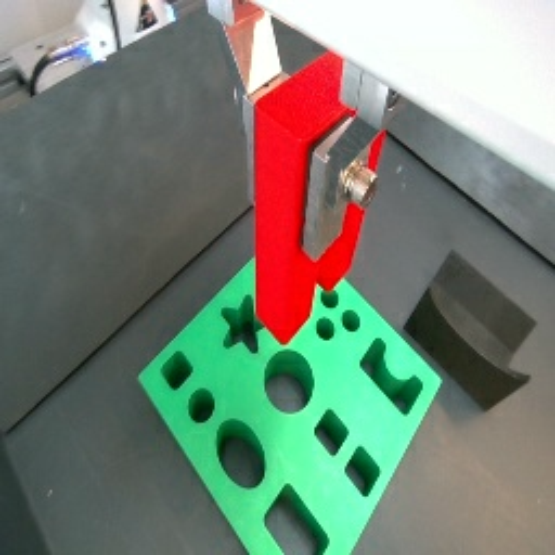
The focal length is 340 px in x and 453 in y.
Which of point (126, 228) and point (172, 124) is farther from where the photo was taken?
point (172, 124)

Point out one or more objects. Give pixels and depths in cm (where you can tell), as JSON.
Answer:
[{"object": "green block", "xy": [187, 373]}, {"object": "curved notch", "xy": [478, 326], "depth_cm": 44.4}]

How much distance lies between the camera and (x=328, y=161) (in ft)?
0.369

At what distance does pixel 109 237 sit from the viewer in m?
0.482

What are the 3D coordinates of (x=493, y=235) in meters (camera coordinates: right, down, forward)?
(0.348, -0.053, 0.527)

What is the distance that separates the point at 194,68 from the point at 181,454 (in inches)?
21.52

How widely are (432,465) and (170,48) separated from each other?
71.4 cm

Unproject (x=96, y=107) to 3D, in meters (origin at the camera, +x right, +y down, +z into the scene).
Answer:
(-0.312, -0.231, 0.601)

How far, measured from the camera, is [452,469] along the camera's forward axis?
37.7 cm

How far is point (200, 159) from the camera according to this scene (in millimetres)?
557

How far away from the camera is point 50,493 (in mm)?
344

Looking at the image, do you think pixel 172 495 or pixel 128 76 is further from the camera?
pixel 128 76

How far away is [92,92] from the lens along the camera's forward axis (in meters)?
0.618

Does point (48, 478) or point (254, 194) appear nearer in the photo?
point (254, 194)

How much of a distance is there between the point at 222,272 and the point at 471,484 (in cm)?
35.2

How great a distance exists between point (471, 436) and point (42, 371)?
506mm

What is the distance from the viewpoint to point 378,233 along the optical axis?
0.516 metres

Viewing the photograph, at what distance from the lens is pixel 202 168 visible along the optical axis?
1.804ft
